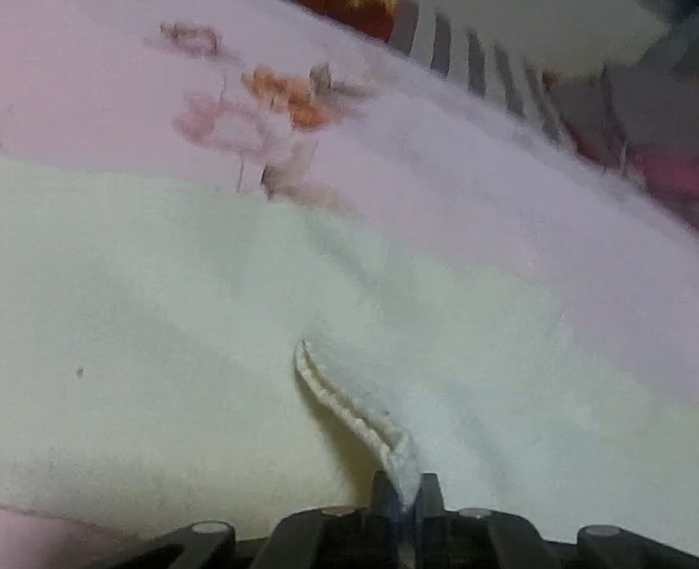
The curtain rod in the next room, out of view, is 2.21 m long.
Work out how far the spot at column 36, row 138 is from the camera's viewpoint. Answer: Around 19.8 cm.
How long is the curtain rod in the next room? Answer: 2.21 m
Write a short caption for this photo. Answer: Gripper pinching a fold of fabric
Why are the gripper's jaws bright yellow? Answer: The gripper's jaws aren't bright yellow; they are black.
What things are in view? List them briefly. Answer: Gripper, pale cloth, pink patterned fabric, striped item
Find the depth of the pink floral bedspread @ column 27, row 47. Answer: Around 23.0 cm.
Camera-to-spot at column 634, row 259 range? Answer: Around 35.9 cm.
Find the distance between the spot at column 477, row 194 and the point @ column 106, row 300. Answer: Around 20.9 cm.
